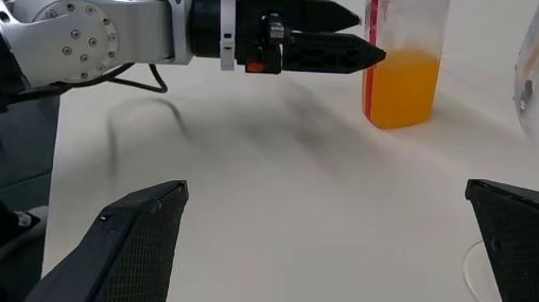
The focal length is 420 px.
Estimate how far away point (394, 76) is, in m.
0.322
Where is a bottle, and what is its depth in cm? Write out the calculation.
Location: (407, 37)
Opposite edges: (369, 18), (445, 25)
Size in pixels = √((445 - 369)² + (25 - 18)²) = 76 px
Physical size ≈ 5.5 cm
Depth = focal length · physical size / size in pixels = 420 · 5.5 / 76 = 30.4 cm
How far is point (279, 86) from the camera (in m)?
0.423
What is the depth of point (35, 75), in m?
0.278
